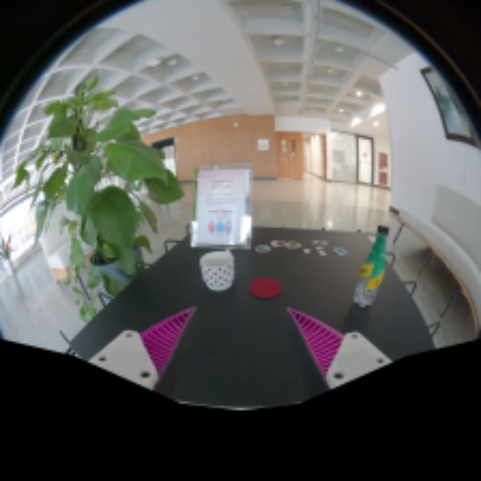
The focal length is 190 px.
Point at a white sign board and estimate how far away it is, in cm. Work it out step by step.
Location: (222, 207)
Endpoints: (196, 207), (250, 207)
Size in the image = 250 - 196 = 54 px
True size ~ 21.7 cm
Distance from the camera = focal length * true size / size in the image = 190 * 21.7 / 54 = 76.4 cm
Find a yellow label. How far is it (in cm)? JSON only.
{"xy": [374, 280], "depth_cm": 34.5}
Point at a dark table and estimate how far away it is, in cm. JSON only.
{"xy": [241, 340], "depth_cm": 33.5}
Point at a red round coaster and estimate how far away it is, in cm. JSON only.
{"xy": [265, 288], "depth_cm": 49.0}
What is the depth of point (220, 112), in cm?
593.6
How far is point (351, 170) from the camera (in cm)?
588.1
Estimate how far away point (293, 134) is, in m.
6.207
